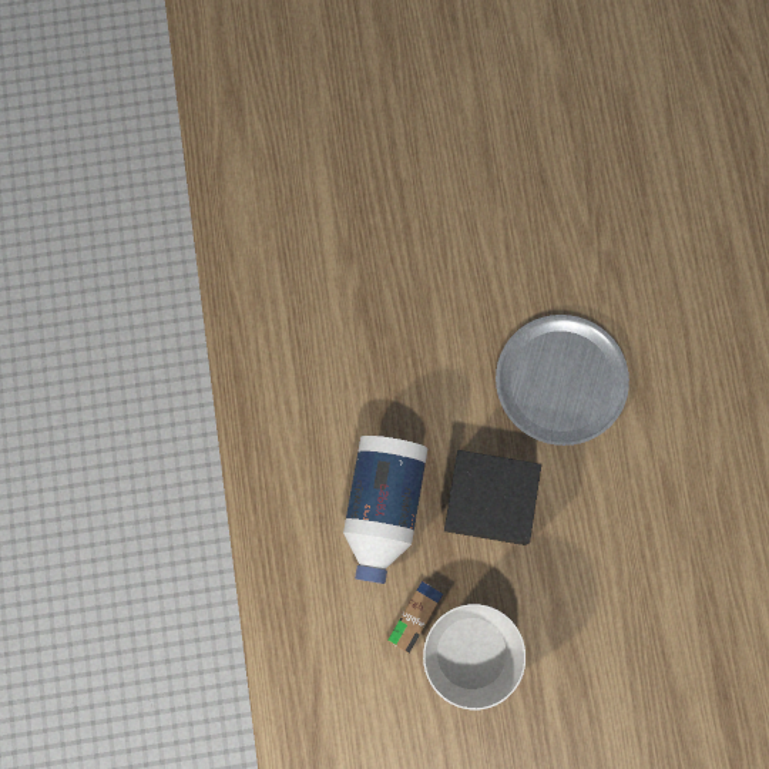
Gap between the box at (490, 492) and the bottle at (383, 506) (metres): 0.029
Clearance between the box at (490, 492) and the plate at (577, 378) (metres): 0.028
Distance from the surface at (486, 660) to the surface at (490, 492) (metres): 0.166
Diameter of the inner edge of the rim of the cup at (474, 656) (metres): 0.091
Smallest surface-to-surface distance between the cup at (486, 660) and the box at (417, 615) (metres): 0.014
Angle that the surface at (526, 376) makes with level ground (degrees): 0
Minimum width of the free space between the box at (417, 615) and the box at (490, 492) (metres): 0.053
